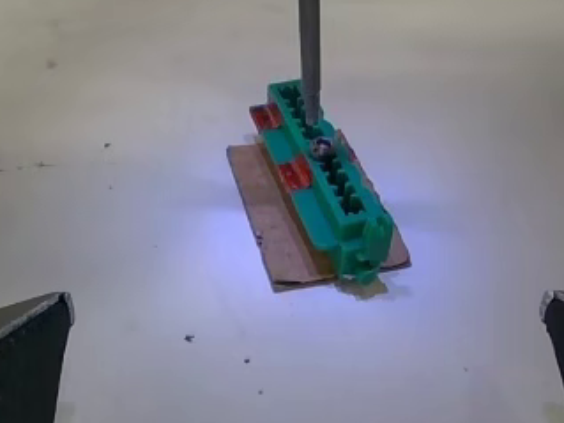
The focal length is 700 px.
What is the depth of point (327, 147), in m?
0.142
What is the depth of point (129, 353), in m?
0.123
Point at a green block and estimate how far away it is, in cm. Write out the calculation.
Pixel: (349, 225)
Opposite edges: (292, 199), (356, 162)
Size in pixels = sqrt((356 - 292)**2 + (199 - 162)**2) = 74 px
Actual size ~ 1.5 cm
Distance from the camera = focal length * actual size / size in pixels = 700 * 1.5 / 74 = 14.2 cm
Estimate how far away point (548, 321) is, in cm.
9.9
